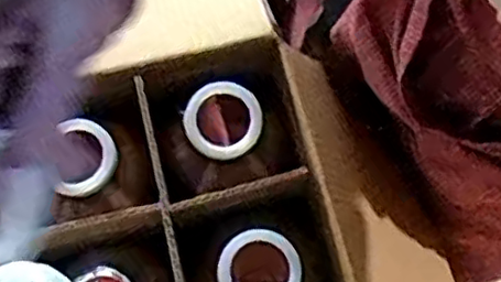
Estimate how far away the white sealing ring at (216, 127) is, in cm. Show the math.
Edge pixels: (181, 121), (263, 121)
Actual size ≈ 6.1 cm
Size in pixels = 263 - 181 = 82 px
Focal length ≈ 700 px
Distance = focal length × actual size / size in pixels = 700 × 6.1 / 82 = 52.1 cm
